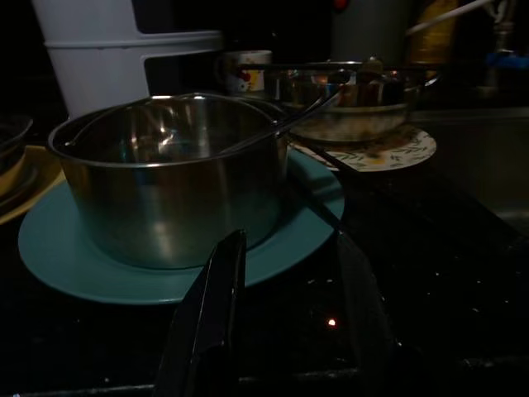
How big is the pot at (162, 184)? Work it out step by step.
Actual size: about 12.4 cm
Endpoints: (77, 207), (286, 153)
Apparent size = sqrt((286 - 77)^2 + (207 - 153)^2) = 216 px
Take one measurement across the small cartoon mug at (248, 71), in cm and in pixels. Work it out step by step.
Actual size: about 6.2 cm
Endpoints: (246, 50), (250, 91)
Apparent size = sqrt((250 - 246)^2 + (91 - 50)^2) = 41 px
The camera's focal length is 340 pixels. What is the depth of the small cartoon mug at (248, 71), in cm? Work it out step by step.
Distance = focal length * actual size / apparent size = 340 * 6.2 / 41 = 51.4 cm
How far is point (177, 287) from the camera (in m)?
0.167
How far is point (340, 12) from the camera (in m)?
0.518
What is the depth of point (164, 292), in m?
0.161
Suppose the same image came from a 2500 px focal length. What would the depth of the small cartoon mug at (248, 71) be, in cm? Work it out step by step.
Distance = focal length * actual size / apparent size = 2500 * 6.2 / 41 = 378.0 cm
